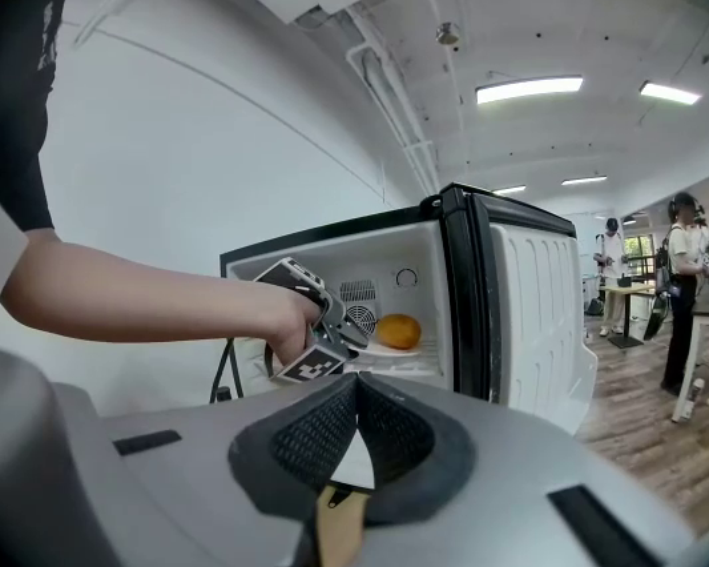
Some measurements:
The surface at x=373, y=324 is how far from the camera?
It's roughly 44.0 centimetres from the lens.

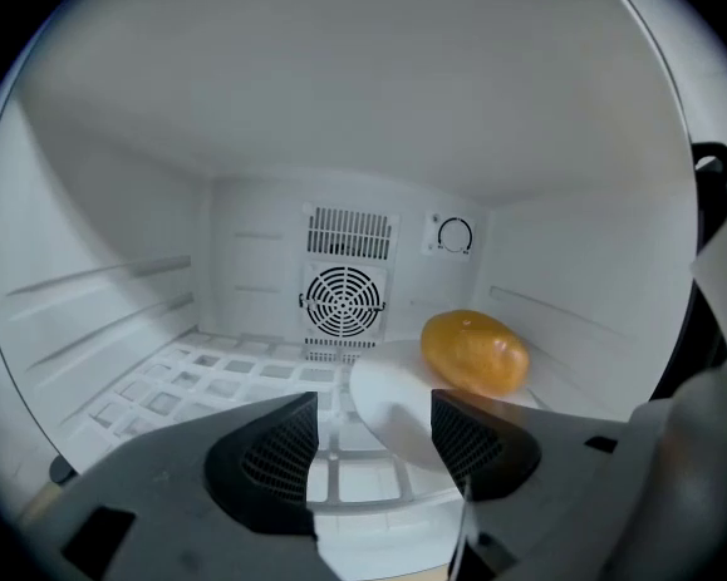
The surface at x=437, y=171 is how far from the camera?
It's roughly 14.5 centimetres from the lens.

